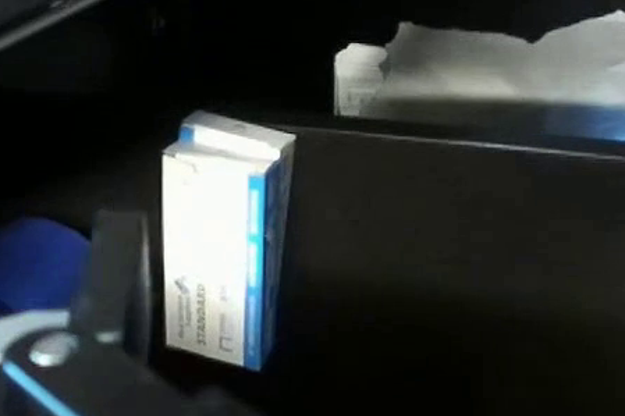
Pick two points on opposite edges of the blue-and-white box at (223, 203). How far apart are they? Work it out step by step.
Physical size ~ 13.1 cm
Endpoints: (207, 358), (232, 118)
Size in the image = sqrt((232 - 207)**2 + (358 - 118)**2) = 241 px
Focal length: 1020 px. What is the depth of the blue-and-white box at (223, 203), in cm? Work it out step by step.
Depth = focal length * physical size / size in the image = 1020 * 13.1 / 241 = 55.4 cm
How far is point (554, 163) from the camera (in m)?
0.461
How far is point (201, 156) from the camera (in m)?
0.498
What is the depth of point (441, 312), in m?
0.509
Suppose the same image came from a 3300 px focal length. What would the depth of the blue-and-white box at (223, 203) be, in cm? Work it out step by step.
Depth = focal length * physical size / size in the image = 3300 * 13.1 / 241 = 179.4 cm
